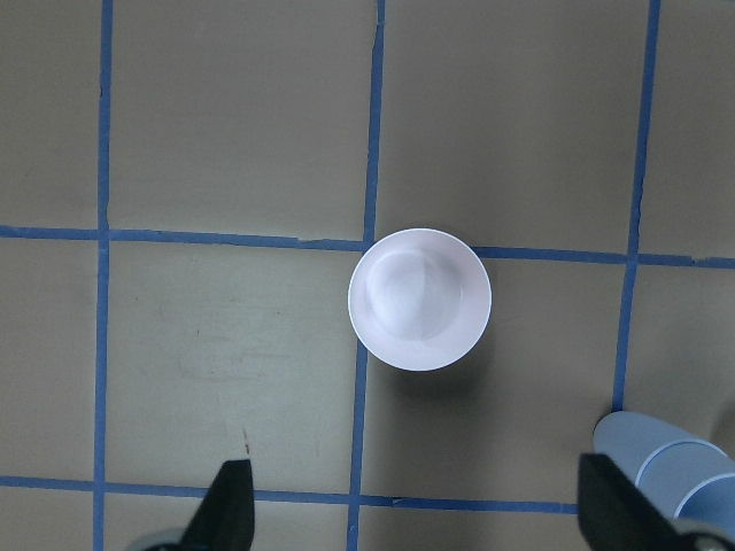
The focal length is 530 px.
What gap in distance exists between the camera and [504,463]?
19.59 inches

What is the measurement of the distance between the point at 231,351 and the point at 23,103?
287 millimetres

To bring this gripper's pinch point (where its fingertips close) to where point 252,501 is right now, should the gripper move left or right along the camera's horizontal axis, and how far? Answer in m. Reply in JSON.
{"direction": "left", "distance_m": 0.045}

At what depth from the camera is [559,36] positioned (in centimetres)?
46.8

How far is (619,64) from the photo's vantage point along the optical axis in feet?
1.542

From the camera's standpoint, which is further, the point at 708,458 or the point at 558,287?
the point at 558,287

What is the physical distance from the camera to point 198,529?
0.367 ft

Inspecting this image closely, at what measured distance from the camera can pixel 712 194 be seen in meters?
0.479

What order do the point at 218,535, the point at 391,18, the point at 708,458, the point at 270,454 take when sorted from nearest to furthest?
the point at 218,535 < the point at 708,458 < the point at 391,18 < the point at 270,454

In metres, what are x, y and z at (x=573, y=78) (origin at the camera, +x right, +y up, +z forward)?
(0.179, 0.176, 0.471)

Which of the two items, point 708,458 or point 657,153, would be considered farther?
point 657,153

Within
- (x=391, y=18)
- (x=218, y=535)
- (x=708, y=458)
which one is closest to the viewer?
(x=218, y=535)

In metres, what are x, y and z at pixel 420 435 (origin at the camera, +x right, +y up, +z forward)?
(0.047, -0.147, 0.495)

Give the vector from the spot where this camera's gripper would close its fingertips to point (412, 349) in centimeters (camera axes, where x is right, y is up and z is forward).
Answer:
(2.5, -0.6, 31.2)

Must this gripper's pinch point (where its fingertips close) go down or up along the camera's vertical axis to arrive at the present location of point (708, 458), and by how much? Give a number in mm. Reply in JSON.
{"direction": "down", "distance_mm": 69}

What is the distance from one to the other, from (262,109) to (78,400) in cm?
31.6

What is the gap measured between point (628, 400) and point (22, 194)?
58.4cm

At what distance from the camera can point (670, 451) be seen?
1.272 feet

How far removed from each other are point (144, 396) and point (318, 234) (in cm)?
22.1

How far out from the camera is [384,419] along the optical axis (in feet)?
1.621

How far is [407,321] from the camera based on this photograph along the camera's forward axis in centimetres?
48.5

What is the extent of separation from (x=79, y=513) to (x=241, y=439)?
6.72 inches

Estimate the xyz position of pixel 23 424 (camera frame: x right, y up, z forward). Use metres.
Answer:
(-0.323, -0.137, 0.494)

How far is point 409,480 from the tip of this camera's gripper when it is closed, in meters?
0.364

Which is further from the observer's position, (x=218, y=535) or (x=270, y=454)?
(x=270, y=454)

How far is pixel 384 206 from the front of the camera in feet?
1.572

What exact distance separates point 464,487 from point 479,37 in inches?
16.11
